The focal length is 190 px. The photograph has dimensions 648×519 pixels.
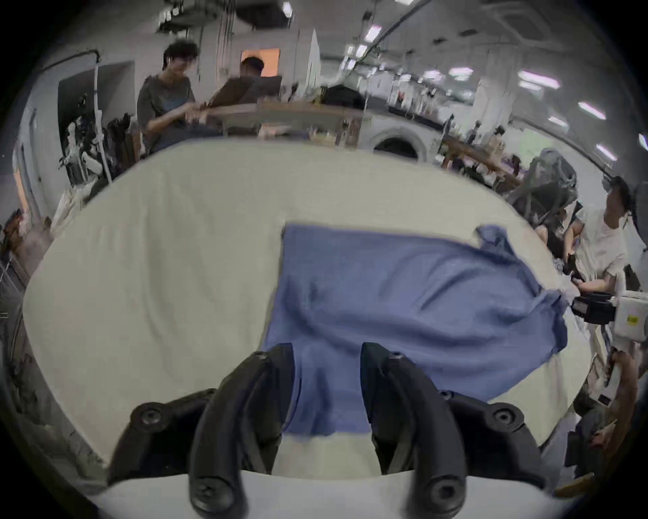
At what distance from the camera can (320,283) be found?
0.232 metres

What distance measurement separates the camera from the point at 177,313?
0.569 ft

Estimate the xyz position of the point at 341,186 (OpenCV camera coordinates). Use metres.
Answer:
(0.041, -0.178, 0.442)

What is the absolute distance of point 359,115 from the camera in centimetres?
88.3

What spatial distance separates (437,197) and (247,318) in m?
0.611

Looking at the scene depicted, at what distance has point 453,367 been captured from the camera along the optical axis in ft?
0.540

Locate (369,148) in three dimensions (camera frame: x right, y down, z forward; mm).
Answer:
(294, -730, 1098)

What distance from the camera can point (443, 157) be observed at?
1125mm

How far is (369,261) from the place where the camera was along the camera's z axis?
0.269m

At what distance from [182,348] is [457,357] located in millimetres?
306

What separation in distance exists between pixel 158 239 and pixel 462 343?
1.545 feet

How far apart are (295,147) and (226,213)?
0.549m

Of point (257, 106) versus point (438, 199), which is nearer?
point (438, 199)

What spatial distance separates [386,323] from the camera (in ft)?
0.662

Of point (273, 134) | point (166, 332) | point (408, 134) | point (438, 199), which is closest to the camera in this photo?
point (166, 332)

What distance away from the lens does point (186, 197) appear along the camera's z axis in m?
0.330

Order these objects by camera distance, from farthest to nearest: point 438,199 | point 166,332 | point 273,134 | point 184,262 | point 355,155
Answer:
point 273,134
point 355,155
point 438,199
point 184,262
point 166,332

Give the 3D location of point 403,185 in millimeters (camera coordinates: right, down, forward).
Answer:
(242, -230, 532)

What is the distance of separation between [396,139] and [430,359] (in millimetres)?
1299

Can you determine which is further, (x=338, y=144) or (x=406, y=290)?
(x=338, y=144)

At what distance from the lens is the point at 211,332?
0.170 metres

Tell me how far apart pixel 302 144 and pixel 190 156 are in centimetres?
48.3

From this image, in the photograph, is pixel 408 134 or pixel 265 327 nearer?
pixel 265 327
